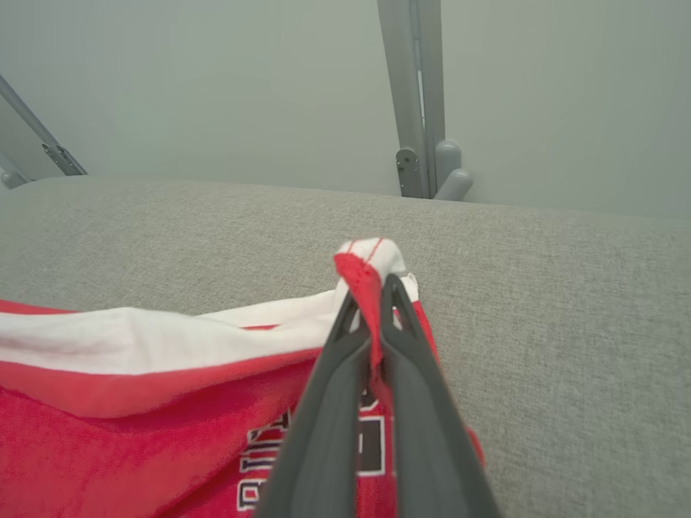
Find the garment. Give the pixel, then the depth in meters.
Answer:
(81, 403), 0.165 meters

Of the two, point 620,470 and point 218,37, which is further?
point 218,37

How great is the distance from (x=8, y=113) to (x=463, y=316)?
1222mm

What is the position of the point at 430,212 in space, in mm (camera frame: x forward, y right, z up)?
(265, 64, 35)

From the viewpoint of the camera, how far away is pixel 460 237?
23.8 centimetres

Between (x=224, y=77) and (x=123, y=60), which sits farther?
(x=123, y=60)

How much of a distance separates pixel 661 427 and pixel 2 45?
120.3cm

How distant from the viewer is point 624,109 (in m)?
0.400

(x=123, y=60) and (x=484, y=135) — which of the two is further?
(x=123, y=60)

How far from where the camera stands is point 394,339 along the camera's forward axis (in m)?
0.078

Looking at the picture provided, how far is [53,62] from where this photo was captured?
739mm

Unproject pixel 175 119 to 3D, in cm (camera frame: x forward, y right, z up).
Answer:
(71.7, -33.6, 27.7)

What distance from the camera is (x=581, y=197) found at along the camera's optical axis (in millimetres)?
505

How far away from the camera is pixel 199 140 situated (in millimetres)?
741

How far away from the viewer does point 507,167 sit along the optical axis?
523 mm

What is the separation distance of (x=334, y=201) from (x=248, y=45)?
0.378 meters

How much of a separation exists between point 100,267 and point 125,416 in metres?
0.172

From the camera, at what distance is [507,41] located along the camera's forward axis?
0.403 metres
